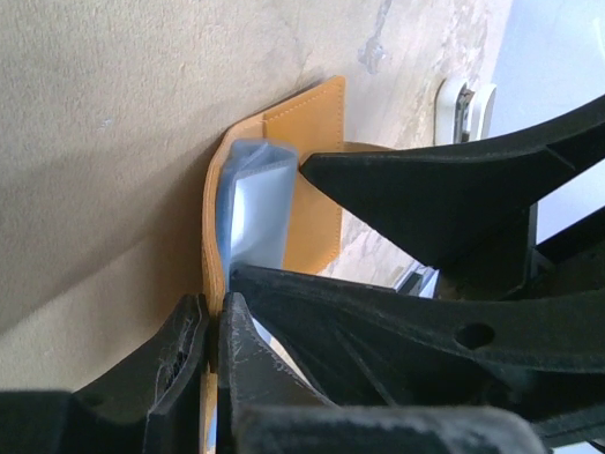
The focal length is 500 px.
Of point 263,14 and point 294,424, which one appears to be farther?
point 263,14

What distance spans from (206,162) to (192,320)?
0.260 feet

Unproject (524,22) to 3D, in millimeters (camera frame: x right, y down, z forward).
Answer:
(244, -227, 578)

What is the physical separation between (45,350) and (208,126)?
9.1 cm

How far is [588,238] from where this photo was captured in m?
0.187

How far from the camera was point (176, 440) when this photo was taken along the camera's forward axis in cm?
5.9

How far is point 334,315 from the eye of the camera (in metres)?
0.150

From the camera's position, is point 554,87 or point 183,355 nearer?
point 183,355

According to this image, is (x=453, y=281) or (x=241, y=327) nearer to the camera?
(x=241, y=327)

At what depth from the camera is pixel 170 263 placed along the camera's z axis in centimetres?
18.0

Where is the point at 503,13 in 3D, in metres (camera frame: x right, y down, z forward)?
(0.201, -0.216, 0.523)

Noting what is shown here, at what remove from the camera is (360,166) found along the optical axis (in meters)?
0.209

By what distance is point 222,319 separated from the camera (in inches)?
4.70

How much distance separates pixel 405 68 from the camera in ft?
1.076

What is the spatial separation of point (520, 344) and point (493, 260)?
0.082m

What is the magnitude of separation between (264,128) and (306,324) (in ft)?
0.271

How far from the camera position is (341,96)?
0.789 ft

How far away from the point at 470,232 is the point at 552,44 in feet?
1.516

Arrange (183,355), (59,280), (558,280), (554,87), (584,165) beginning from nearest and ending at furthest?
(183,355) < (59,280) < (558,280) < (584,165) < (554,87)

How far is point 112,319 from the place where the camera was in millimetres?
162

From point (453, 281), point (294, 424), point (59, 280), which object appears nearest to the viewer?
point (294, 424)

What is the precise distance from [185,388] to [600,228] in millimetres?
165

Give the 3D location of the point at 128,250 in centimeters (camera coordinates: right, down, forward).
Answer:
(-5.7, 0.8, 15.7)
